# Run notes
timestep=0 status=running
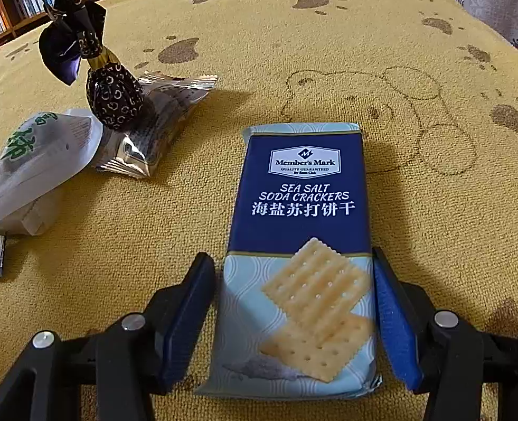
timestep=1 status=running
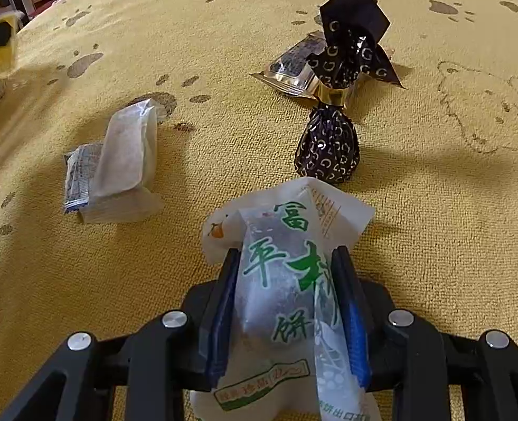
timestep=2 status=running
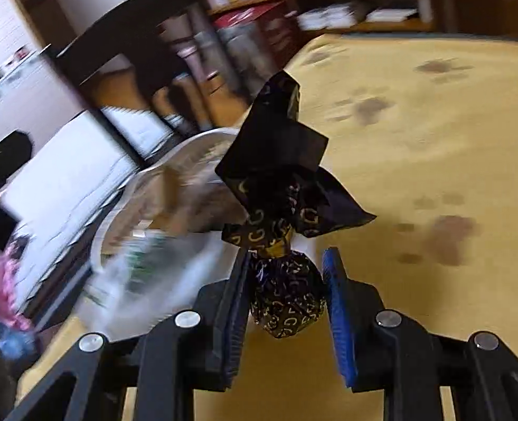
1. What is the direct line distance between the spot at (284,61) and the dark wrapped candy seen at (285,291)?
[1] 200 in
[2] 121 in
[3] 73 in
[3]
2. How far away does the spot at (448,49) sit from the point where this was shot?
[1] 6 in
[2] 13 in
[2]
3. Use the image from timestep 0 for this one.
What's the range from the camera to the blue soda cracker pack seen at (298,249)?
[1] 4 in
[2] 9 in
[1]
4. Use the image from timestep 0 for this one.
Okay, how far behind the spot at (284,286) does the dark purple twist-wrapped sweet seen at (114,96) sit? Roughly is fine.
2 in.
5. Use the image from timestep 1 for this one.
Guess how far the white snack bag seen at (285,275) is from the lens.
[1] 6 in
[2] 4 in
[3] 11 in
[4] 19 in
[2]
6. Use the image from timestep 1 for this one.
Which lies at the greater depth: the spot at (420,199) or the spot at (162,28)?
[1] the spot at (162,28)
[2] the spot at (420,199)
[1]
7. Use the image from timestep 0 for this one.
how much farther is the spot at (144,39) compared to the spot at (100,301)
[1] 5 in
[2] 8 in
[1]
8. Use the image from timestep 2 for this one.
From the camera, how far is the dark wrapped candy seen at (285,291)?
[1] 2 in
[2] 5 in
[2]
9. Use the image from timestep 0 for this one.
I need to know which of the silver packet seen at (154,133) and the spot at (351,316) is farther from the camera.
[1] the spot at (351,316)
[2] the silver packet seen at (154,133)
[2]
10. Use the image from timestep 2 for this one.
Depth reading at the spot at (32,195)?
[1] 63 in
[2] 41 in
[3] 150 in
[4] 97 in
[1]
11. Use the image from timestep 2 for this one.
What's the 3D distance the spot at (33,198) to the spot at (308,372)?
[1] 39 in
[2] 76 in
[2]
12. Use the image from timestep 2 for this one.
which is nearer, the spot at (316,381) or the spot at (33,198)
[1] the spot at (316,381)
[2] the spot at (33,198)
[1]
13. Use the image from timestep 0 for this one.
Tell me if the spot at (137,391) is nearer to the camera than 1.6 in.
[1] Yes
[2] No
[2]
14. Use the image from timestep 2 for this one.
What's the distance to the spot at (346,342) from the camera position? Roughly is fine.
3 in.
